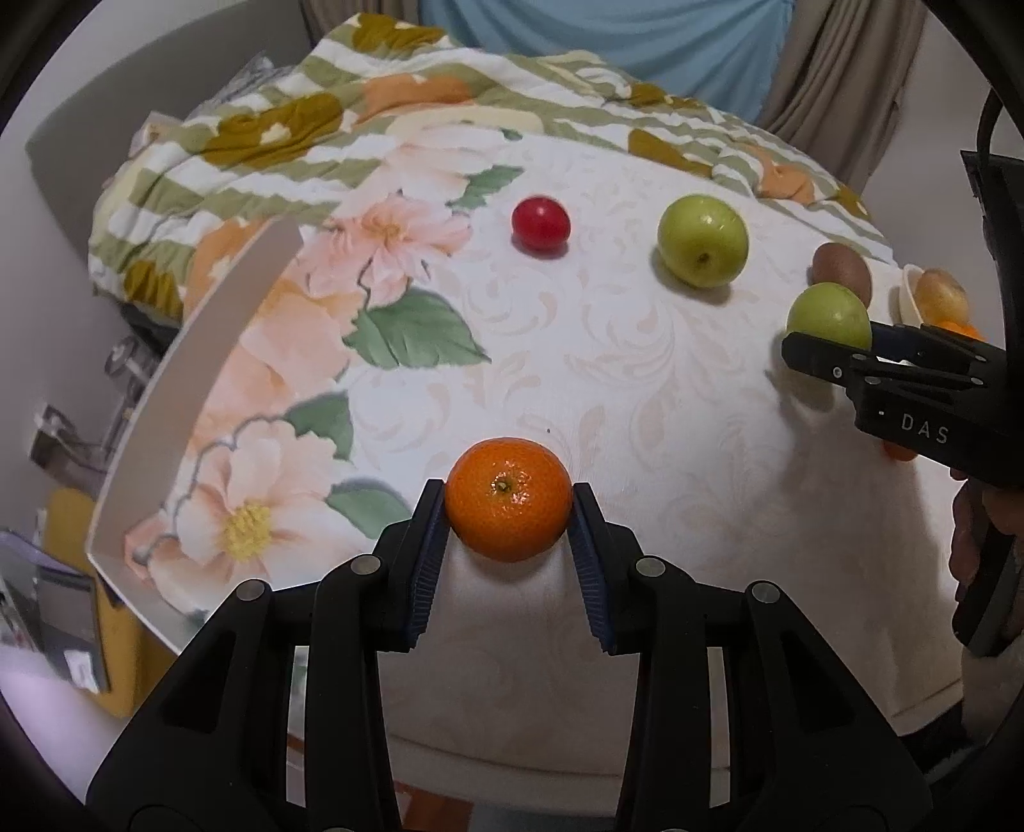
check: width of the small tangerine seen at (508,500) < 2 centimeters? Nope
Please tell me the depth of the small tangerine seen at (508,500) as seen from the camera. About 95 millimeters
